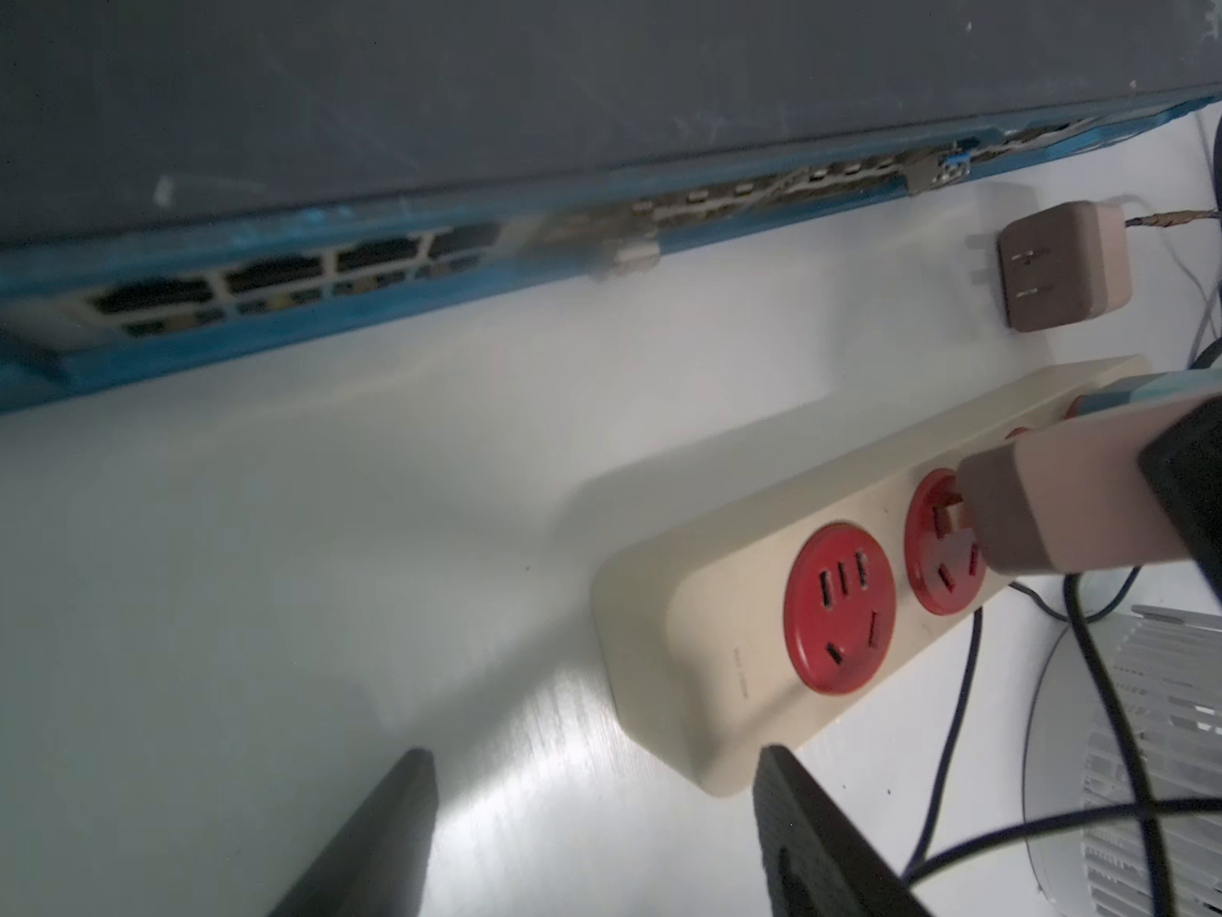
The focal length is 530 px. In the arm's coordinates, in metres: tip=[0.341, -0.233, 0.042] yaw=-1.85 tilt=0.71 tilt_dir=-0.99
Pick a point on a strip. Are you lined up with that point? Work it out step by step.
Strip: at (707, 620)
Where the gripper would land if it went straight down: (537, 715)
Offset right in the picture ~ 0.024 m
Offset up in the picture ~ 0.022 m
Picture right, in the arm's axes = (cos(yaw), sin(yaw)) = (cos(-1.85), sin(-1.85)) = (-0.276, -0.961)
Picture up, in the arm's axes = (-sin(yaw), cos(yaw)) = (0.961, -0.276)
Move = offset right * picture right + offset up * picture up = 0.024 * (-0.276, -0.961) + 0.022 * (0.961, -0.276) = (0.015, -0.029) m
Goal = tip + move = (0.341, -0.233) + (0.015, -0.029) = (0.356, -0.262) m
Length of the move = sqrt(0.015**2 + (-0.029)**2) = 0.033 m
Lined up (within 0.02 m)? 0.033 >= 0.02, so no
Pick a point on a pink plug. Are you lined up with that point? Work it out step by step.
Pink plug: at (1050, 508)
Where the gripper would land if it went straight down: (537, 715)
Offset right in the picture ~ 0.091 m
Offset up in the picture ~ 0.043 m
Picture right, in the arm's axes = (cos(yaw), sin(yaw)) = (cos(-1.85), sin(-1.85)) = (-0.276, -0.961)
Picture up, in the arm's axes = (-sin(yaw), cos(yaw)) = (0.961, -0.276)
Move = offset right * picture right + offset up * picture up = 0.091 * (-0.276, -0.961) + 0.043 * (0.961, -0.276) = (0.016, -0.099) m
Goal = tip + move = (0.341, -0.233) + (0.016, -0.099) = (0.357, -0.332) m
Length of the move = sqrt(0.016**2 + (-0.099)**2) = 0.100 m
Lined up (within 0.02 m)? 0.100 >= 0.02, so no
